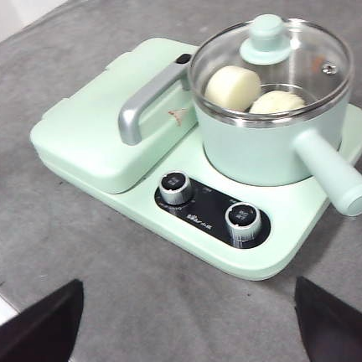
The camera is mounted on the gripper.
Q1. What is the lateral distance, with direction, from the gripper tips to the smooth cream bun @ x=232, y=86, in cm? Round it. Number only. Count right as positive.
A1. +5

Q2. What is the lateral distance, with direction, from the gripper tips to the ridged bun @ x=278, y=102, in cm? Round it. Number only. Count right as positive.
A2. +9

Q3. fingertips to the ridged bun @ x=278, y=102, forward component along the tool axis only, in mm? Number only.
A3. 279

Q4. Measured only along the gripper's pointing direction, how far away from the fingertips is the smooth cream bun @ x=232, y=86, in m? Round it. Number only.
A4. 0.31

